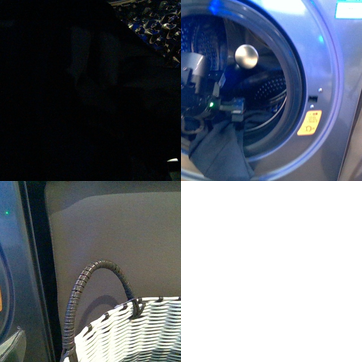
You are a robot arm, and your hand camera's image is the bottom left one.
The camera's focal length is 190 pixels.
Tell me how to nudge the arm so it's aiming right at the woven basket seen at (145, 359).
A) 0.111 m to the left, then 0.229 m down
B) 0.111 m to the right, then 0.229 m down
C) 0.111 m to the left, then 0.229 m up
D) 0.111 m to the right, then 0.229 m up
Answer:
B
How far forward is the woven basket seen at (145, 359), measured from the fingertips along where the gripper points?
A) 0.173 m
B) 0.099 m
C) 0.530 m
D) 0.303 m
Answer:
A
